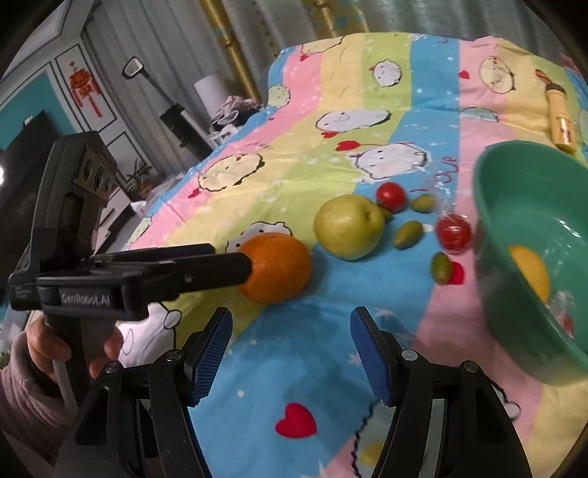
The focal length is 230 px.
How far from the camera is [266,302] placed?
0.171 metres

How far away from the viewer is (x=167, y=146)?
1.659m

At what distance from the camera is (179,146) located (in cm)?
158.3

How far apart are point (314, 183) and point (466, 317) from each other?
23.8 cm

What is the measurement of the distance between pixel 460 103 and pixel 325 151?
358 mm

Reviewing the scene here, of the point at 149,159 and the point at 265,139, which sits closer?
the point at 265,139

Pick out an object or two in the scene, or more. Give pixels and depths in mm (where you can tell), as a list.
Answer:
- orange (279,268): 162 mm
- yellow fruit (530,271)
- bowl (507,206)

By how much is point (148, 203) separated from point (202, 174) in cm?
57.0

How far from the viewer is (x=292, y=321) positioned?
169 millimetres

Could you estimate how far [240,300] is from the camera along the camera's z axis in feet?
0.660

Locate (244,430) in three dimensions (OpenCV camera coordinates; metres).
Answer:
(-0.033, 0.124, 0.119)

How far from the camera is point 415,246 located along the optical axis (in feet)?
0.579

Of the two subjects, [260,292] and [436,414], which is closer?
[436,414]

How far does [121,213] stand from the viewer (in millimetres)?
1663

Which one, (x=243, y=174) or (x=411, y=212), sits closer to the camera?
(x=411, y=212)

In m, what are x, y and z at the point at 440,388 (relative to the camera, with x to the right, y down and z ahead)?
(0.053, 0.049, 0.057)

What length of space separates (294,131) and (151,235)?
1.203 feet

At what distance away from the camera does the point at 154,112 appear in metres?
1.358
